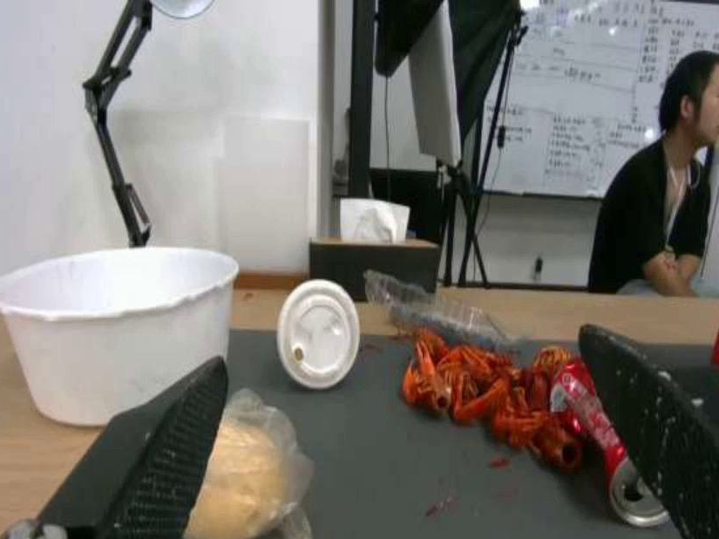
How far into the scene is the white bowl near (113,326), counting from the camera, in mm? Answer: 356 millimetres.
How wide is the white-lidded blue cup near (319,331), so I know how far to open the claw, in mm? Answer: 90 millimetres.
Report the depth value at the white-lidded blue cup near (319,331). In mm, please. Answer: 454 millimetres.
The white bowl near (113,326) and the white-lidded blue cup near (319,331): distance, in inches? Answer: 7.5 inches.
